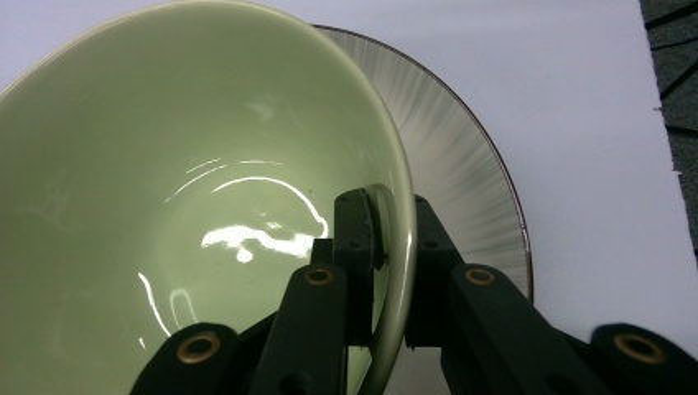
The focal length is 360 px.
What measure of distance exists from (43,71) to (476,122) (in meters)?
0.108

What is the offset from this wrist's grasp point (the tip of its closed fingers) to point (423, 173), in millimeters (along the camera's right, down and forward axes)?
(18, -15, 14)

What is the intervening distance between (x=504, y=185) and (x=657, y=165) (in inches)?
2.57

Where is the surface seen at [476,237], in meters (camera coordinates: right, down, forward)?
(0.039, 0.013, 0.110)

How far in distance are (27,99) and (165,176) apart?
0.041m

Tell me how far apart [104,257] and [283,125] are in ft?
0.221

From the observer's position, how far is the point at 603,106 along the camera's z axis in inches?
5.06

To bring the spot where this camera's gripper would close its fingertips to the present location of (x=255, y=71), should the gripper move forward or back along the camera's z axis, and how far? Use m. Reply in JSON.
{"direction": "back", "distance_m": 0.022}

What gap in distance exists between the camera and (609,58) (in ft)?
0.435

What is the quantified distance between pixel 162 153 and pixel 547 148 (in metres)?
0.131

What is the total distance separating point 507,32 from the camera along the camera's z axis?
0.144 m

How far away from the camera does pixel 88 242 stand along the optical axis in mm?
104

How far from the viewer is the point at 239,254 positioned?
0.377 ft

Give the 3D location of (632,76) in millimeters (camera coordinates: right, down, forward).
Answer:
(104, -44, 129)

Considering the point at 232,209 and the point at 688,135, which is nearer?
the point at 232,209

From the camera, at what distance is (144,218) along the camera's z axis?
0.117 metres

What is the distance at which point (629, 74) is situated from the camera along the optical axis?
13.0 centimetres

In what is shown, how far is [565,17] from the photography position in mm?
140

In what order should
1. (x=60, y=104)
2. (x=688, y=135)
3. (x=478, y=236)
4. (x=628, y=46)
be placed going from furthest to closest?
1. (x=688, y=135)
2. (x=628, y=46)
3. (x=478, y=236)
4. (x=60, y=104)

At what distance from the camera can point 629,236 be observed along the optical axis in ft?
0.380

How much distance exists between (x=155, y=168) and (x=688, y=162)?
0.828 meters

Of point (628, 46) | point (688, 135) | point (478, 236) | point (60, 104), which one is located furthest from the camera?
point (688, 135)

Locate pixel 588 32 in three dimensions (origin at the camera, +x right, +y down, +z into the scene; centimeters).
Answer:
(9.3, -6.4, 13.7)

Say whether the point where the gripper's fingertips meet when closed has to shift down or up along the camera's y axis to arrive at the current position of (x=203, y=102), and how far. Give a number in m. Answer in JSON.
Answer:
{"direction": "up", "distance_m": 0.033}

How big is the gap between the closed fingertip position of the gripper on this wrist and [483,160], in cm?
3.6

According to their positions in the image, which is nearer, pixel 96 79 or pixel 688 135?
pixel 96 79
